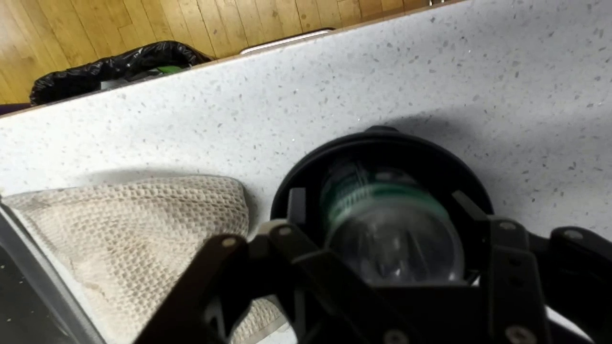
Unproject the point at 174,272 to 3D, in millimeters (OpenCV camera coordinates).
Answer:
(-92, 69, 242)

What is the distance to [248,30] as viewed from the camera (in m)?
1.077

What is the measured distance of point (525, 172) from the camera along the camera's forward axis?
229 millimetres

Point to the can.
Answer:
[396, 244]

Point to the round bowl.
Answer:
(440, 165)

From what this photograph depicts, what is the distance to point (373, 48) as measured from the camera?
207 millimetres

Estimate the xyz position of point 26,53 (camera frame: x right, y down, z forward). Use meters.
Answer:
(-0.992, -0.419, 1.234)

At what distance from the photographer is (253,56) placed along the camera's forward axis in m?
0.219

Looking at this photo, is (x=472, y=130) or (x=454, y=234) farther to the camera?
(x=472, y=130)

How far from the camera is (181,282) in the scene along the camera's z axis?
0.319 feet

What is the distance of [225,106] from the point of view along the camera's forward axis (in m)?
0.237

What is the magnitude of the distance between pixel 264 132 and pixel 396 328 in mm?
185

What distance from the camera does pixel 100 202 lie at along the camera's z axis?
229mm

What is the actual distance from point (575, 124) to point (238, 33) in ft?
3.394

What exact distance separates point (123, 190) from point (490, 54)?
0.239 m

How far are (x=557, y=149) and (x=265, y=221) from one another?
8.02 inches

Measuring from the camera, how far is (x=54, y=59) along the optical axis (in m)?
1.230

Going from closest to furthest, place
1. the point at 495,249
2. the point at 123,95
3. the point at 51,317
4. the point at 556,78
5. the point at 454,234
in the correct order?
the point at 495,249 < the point at 454,234 < the point at 556,78 < the point at 123,95 < the point at 51,317

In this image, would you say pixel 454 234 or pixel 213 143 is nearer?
pixel 454 234
